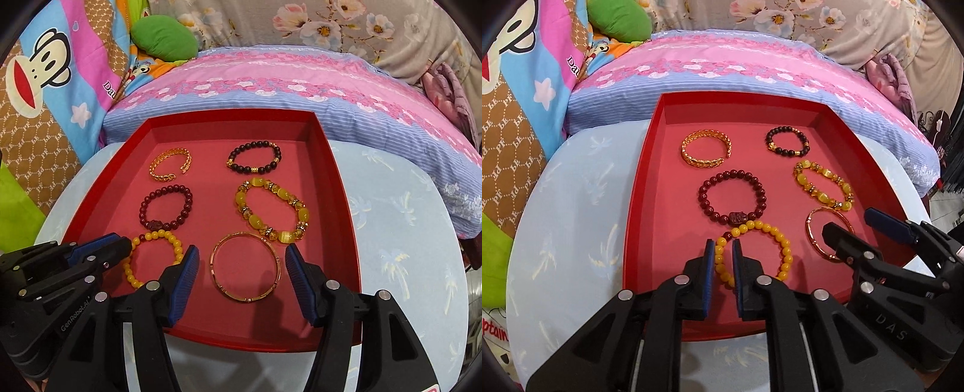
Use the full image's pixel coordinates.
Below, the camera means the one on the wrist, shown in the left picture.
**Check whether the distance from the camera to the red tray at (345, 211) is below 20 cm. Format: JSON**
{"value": true}

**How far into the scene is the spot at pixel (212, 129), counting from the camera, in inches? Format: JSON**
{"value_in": 9.6}

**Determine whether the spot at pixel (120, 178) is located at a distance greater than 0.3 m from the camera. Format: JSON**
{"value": false}

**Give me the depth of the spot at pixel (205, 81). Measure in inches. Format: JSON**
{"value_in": 14.4}

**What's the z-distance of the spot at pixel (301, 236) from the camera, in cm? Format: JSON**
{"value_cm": 15.1}

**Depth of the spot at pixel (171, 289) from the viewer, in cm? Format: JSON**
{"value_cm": 7.5}

